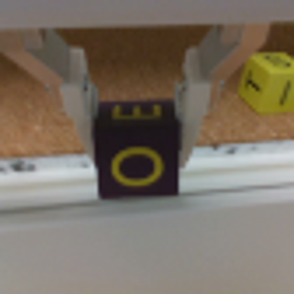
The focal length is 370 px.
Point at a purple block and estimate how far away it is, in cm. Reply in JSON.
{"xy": [138, 145], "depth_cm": 16.0}
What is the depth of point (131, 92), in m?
0.293
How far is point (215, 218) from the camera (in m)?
0.205
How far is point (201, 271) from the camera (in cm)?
17.7
